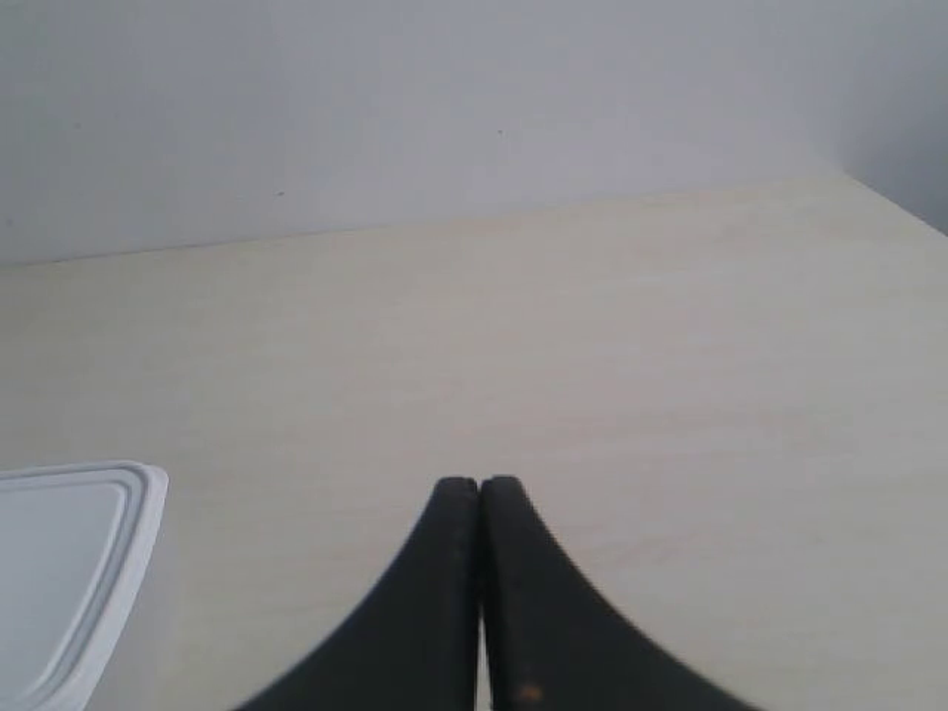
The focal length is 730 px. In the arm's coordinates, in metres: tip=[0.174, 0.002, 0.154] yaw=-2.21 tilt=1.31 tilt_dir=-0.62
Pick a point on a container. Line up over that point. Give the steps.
Container: at (67, 569)
Where the gripper would land: below the picture
Offset right in the picture ≈ -0.159 m
Offset up in the picture ≈ 0.093 m
Picture right, in the arm's axes = (cos(yaw), sin(yaw)) = (cos(-2.21), sin(-2.21)) = (-0.597, -0.803)
Picture up, in the arm's axes = (-sin(yaw), cos(yaw)) = (0.803, -0.597)
Move = offset right · picture right + offset up · picture up = -0.159 · (-0.597, -0.803) + 0.093 · (0.803, -0.597) = (0.170, 0.072) m
New position = tip + move = (0.174, 0.002) + (0.170, 0.072) = (0.344, 0.074) m
Length of the move = √(0.170² + 0.072²) = 0.185 m
Lined up already (within 0.02 m)? 0.185 ≥ 0.02, so no
